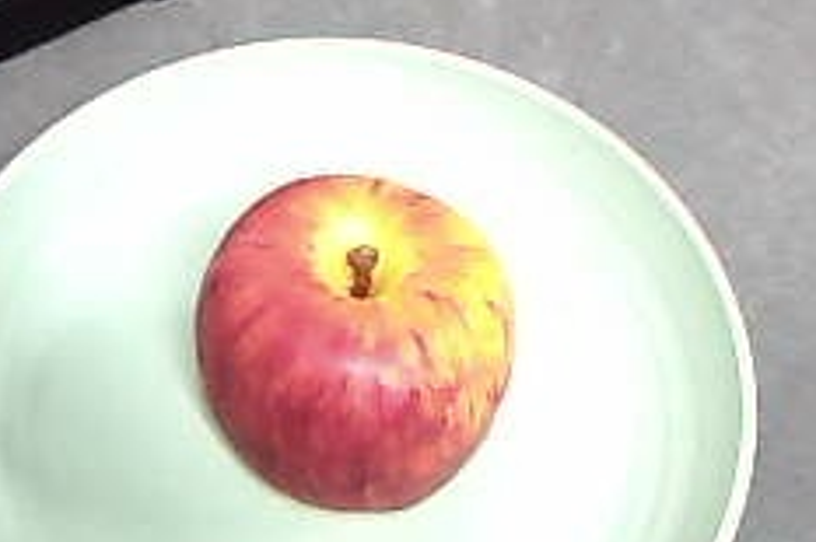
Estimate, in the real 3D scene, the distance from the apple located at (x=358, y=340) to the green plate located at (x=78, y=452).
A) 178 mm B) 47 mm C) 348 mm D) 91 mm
D)
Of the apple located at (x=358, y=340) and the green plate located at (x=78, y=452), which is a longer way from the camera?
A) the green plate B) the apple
A)
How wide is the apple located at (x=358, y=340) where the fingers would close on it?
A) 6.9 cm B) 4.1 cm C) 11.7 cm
A)
